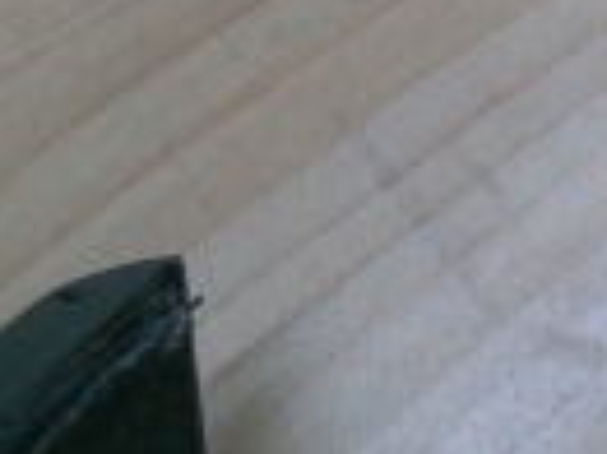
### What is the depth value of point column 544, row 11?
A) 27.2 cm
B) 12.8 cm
B)

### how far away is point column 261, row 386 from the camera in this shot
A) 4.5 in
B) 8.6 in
A)

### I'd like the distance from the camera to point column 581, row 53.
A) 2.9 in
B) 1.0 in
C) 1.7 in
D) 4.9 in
D)

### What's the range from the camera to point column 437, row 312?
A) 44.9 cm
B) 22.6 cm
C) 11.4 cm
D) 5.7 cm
C)

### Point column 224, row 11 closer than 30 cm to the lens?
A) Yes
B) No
A)

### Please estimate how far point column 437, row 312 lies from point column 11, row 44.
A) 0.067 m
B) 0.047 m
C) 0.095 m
A)

